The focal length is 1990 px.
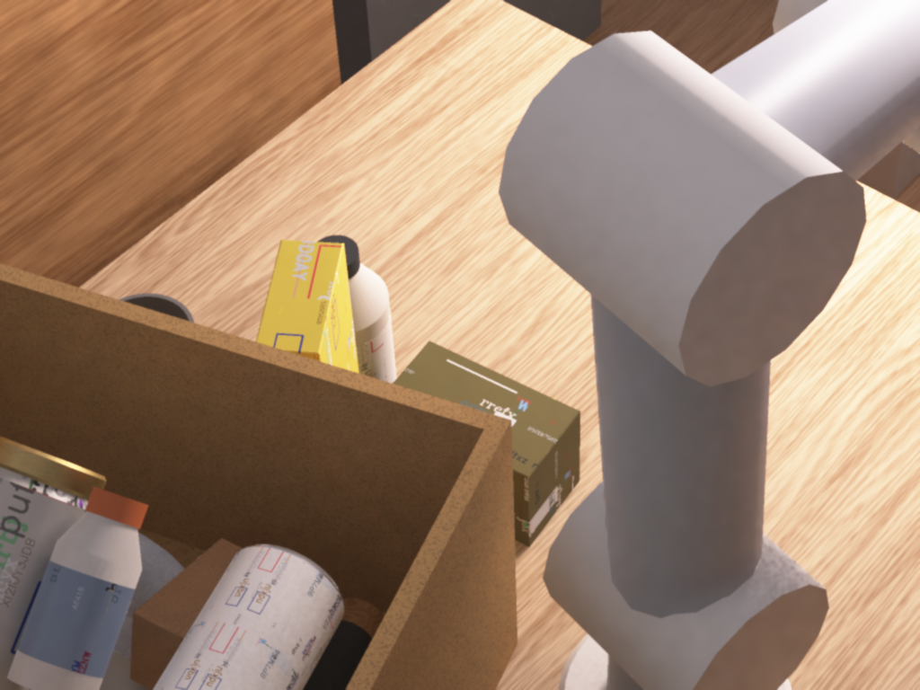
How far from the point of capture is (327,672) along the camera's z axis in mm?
1171

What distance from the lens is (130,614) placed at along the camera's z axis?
1189 millimetres

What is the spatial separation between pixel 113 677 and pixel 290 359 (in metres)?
0.207

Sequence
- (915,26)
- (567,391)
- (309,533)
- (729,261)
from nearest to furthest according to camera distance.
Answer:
1. (729,261)
2. (915,26)
3. (309,533)
4. (567,391)

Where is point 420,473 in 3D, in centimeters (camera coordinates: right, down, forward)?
(-2.2, 7.3, 112.4)

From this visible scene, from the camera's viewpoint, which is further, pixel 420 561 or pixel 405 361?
pixel 405 361

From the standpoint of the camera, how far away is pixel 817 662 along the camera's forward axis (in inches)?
48.01

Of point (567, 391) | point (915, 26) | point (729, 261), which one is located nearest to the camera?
point (729, 261)

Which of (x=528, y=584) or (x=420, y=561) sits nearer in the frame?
(x=420, y=561)

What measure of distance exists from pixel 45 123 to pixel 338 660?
0.632 meters

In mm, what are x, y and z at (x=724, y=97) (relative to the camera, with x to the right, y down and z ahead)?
(109, -102, 819)

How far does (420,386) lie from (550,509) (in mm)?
116

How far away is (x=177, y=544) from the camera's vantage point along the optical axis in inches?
50.91

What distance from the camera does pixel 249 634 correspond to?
3.287ft

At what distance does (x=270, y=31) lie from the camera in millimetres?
1793

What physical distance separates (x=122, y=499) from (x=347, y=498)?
7.28 inches

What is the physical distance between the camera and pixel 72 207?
1696mm

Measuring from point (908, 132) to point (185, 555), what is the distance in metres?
0.551

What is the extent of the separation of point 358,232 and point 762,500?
1.828 feet

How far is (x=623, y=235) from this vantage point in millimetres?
799

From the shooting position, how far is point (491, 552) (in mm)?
1112

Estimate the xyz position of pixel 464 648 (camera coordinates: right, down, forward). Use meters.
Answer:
(0.003, 0.170, 1.115)

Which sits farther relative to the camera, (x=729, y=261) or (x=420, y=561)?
(x=420, y=561)
